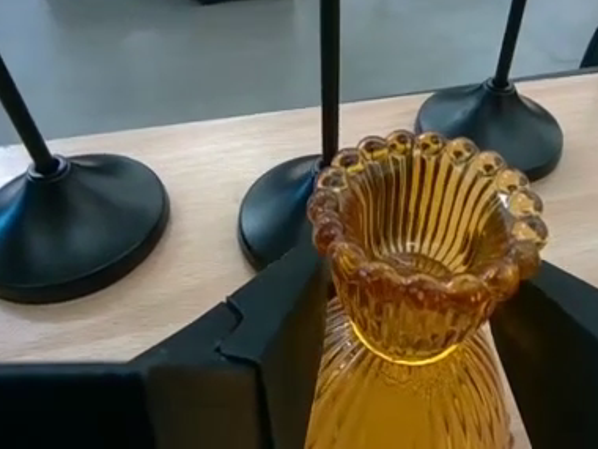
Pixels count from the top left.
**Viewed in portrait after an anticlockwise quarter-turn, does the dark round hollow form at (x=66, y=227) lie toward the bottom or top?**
bottom

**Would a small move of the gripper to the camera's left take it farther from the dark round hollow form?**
no

